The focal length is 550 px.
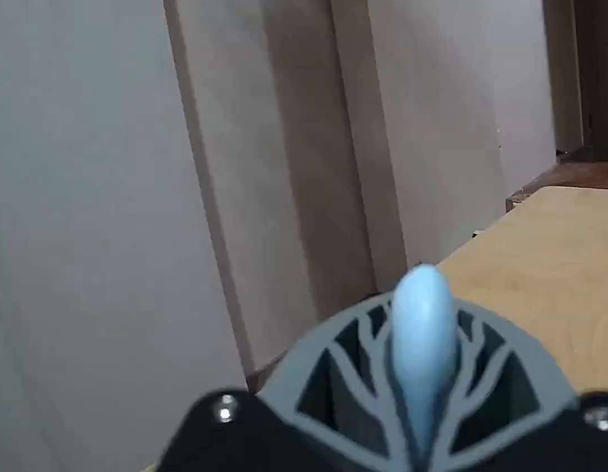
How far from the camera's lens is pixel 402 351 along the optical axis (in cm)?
10.3

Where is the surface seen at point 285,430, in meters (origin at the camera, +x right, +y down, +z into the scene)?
(-0.003, 0.028, 0.082)

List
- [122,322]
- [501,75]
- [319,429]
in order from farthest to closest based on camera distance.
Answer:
1. [501,75]
2. [122,322]
3. [319,429]

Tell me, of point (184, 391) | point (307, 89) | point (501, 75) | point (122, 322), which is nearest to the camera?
point (122, 322)

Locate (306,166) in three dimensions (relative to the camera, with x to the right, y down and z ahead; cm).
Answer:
(-0.7, -24.4, 201.3)

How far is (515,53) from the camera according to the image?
318.5 centimetres

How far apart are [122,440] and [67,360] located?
10.79 inches

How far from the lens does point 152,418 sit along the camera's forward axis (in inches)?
59.60

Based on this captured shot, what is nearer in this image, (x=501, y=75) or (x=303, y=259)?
(x=303, y=259)

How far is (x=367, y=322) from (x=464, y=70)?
2.447 meters

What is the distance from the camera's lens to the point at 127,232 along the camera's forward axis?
55.02 inches

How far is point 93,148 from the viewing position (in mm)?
1312

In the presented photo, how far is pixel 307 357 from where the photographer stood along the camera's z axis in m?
0.102

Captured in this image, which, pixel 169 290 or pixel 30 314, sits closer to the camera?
pixel 30 314

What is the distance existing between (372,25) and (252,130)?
587 millimetres

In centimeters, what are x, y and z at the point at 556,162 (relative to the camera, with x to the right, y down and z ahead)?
(183.3, -50.3, 373.9)

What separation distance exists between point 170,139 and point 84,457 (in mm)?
798

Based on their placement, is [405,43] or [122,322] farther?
[405,43]

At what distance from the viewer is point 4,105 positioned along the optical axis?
45.87 inches

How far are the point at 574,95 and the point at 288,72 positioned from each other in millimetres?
3026

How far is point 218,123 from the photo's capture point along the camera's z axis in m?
1.748

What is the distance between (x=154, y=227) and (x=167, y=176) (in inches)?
5.09

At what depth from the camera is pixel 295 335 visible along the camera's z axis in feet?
6.780
